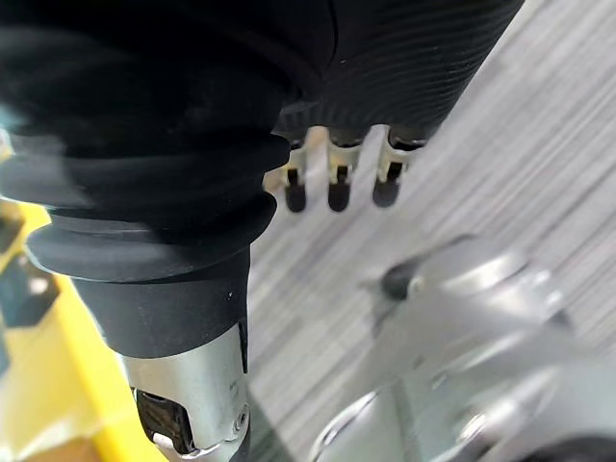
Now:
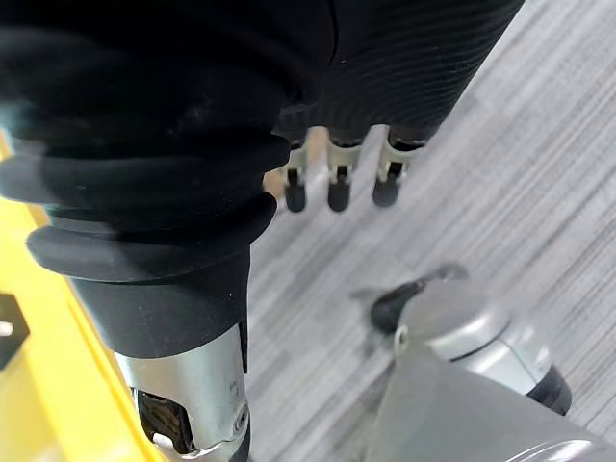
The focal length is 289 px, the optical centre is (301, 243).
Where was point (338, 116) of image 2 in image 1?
on the gripper
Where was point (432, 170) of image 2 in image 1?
[452, 139]
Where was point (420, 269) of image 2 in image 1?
[434, 238]
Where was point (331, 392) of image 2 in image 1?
[342, 354]
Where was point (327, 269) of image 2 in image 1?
[341, 239]
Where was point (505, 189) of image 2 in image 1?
[527, 158]
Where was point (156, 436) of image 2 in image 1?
on the gripper
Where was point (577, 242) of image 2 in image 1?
[597, 213]
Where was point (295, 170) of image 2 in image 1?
on the gripper
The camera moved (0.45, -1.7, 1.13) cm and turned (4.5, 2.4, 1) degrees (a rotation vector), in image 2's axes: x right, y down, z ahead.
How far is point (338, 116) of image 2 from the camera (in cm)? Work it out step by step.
Match in image 1: it moves with the camera, so can't triangulate
Depth by eye ~ 9.9 cm
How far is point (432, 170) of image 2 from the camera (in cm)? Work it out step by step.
Match in image 1: (452, 139)
Lens distortion: small
With the camera's turn undone = (452, 139) rotated by (-4.5, -2.4, -1) degrees = (432, 163)
Shift in y = 163 - 170 = -7 px, too small to triangulate
Depth by eye ~ 54.3 cm
